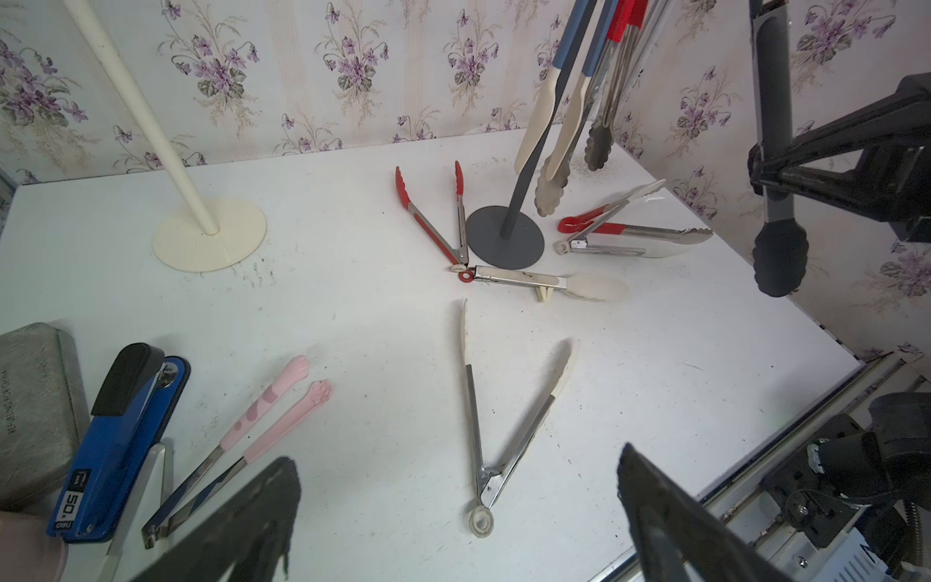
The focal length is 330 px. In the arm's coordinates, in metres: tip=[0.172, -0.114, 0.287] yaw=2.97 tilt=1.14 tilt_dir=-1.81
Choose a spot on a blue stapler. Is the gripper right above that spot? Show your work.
Blue stapler: pixel (143, 382)
Going straight down, the gripper lands at: (417, 532)
Offset right in the image ≈ -0.270 m
Offset up in the image ≈ 0.103 m
Image right, in the arm's axes = (cos(yaw), sin(yaw)) = (cos(2.97), sin(2.97)) = (-0.985, 0.171)
Image up, in the arm's axes = (-sin(yaw), cos(yaw)) = (-0.171, -0.985)
Move = offset right · image right + offset up · image up = -0.270 · (-0.985, 0.171) + 0.103 · (-0.171, -0.985) = (0.248, -0.148) m
New position = tip + move = (0.172, -0.114) + (0.248, -0.148) = (0.420, -0.262) m
Distance to move = √(0.248² + (-0.148)²) = 0.289 m
Lined up (within 0.02 m)? 0.289 ≥ 0.02, so no
